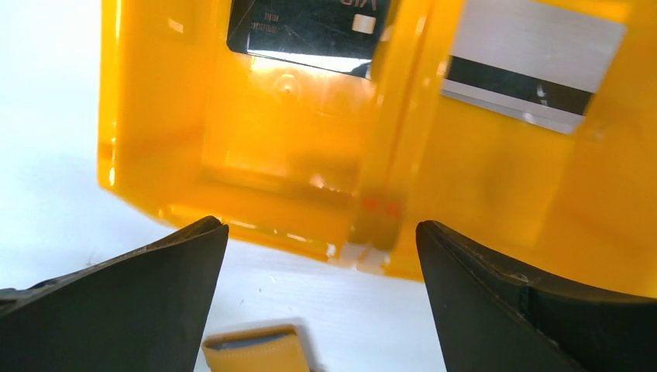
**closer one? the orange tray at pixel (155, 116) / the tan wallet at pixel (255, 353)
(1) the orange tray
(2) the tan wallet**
(1)

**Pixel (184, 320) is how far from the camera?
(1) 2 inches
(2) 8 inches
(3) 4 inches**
(3)

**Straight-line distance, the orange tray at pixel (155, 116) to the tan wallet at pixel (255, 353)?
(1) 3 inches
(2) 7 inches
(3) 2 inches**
(2)

